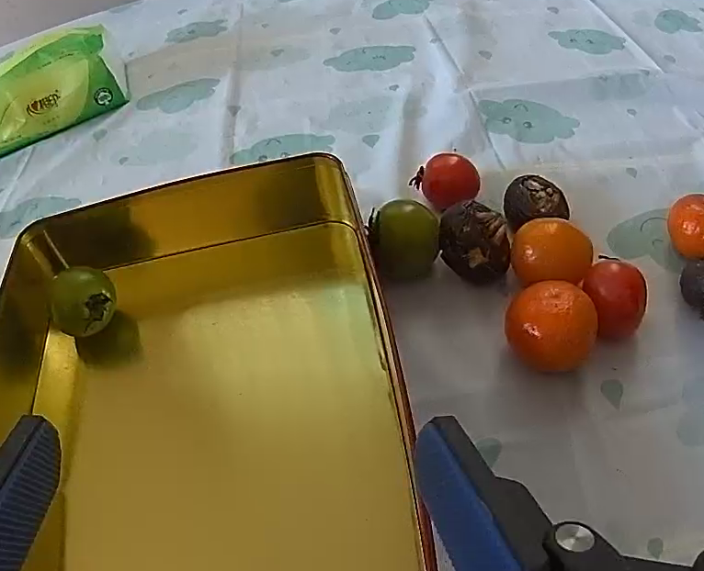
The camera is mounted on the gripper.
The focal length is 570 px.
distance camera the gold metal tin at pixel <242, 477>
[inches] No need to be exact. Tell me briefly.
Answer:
In camera coordinates, the gold metal tin at pixel <242, 477> has a depth of 9 inches.
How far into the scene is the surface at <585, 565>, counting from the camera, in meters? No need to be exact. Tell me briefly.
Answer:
Measured from the camera, the surface at <585, 565> is 0.07 meters away.
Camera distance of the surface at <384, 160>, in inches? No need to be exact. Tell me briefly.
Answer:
Looking through the camera, the surface at <384, 160> is about 13 inches away.
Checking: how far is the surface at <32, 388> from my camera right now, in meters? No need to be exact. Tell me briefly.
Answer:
Along the camera's viewing axis, the surface at <32, 388> is 0.25 meters out.
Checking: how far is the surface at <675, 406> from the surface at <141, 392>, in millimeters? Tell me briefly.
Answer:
Straight-line distance, the surface at <675, 406> to the surface at <141, 392>: 244 millimeters.
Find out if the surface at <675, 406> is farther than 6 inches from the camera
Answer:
yep
